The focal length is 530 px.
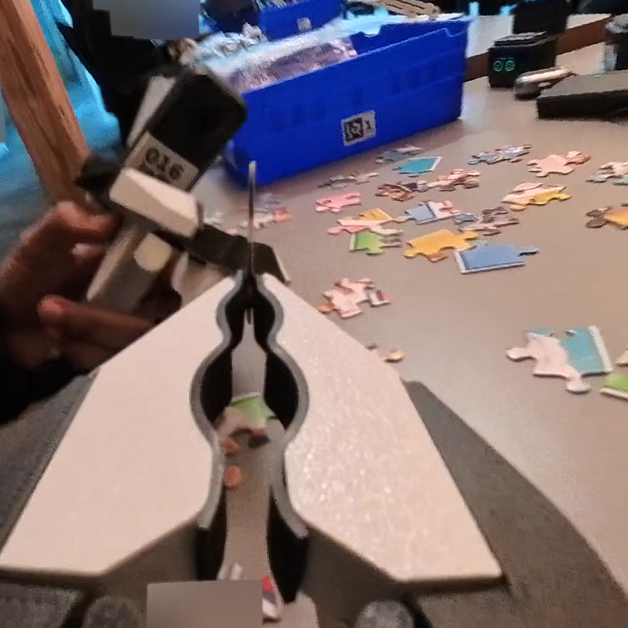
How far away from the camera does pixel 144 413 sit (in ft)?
0.275

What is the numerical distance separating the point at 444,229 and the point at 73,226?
278 mm

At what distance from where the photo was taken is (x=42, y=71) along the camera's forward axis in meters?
1.674

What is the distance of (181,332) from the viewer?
0.342ft

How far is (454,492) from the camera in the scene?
0.077 metres

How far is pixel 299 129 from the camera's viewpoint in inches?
23.48

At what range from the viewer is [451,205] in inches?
18.19

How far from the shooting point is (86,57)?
2.556m

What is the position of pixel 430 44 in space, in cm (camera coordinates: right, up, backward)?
(12.0, 29.3, -60.4)

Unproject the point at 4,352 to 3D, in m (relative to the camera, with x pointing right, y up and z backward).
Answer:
(-0.184, -0.022, -0.293)

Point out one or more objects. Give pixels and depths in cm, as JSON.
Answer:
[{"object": "grey table", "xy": [579, 480], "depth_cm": 21.9}, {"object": "blue bin", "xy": [345, 95], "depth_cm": 59.6}]

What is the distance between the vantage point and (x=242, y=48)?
1720 millimetres
